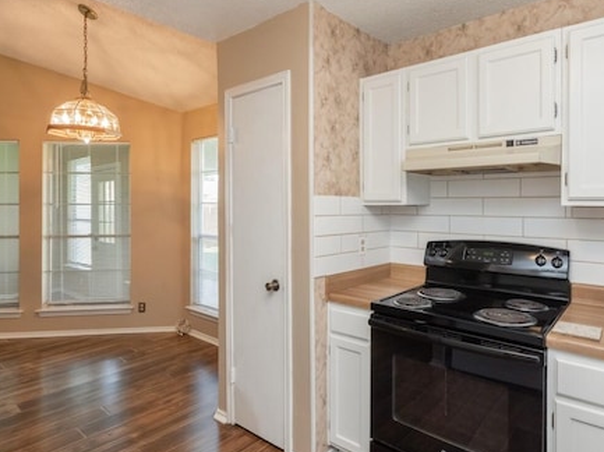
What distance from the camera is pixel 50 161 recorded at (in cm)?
461

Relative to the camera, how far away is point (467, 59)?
171cm

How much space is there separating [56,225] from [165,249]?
3.87 ft

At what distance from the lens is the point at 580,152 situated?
1406mm

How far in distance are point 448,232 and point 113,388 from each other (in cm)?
273

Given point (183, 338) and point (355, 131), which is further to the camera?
point (183, 338)

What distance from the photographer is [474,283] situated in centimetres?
200

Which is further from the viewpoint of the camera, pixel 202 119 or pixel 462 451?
pixel 202 119

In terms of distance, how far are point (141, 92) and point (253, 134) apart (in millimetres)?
2572

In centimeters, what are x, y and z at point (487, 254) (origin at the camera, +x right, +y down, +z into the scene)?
(100, 15, 196)

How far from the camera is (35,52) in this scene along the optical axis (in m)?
4.04

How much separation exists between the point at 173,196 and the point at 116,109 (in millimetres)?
1100

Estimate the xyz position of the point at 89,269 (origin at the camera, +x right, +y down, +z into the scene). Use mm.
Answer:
(-2293, 462, 4708)

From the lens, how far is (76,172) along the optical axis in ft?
15.3

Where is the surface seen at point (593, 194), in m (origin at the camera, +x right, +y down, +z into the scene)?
(1.16, -0.13, 1.39)

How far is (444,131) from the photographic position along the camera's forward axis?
1825 mm

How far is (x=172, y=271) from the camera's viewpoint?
15.1ft

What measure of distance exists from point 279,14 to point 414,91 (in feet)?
2.82

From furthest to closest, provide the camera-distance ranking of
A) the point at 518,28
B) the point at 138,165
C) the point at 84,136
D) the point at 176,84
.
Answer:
1. the point at 138,165
2. the point at 176,84
3. the point at 84,136
4. the point at 518,28

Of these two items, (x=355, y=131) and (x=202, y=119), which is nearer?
(x=355, y=131)

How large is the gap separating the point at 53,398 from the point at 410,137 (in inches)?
121

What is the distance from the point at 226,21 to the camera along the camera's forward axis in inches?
87.4

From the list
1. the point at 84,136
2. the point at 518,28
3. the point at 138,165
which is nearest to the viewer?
the point at 518,28
